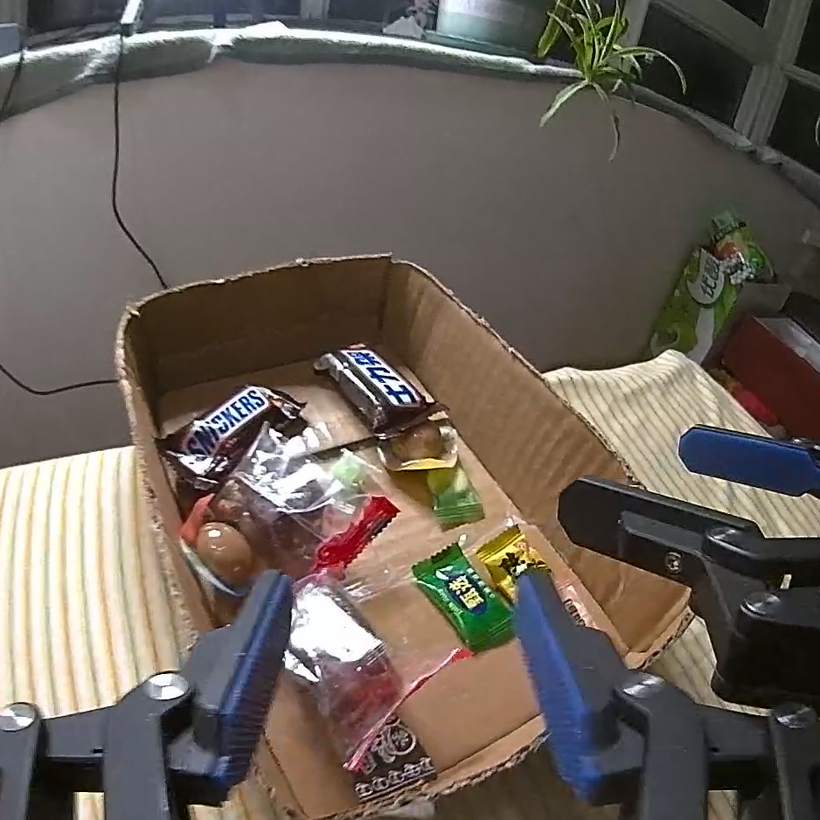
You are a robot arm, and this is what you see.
The breadth of the green candy is about 2.3 centimetres.
Of the green candy and the box, the one with the larger depth is the box.
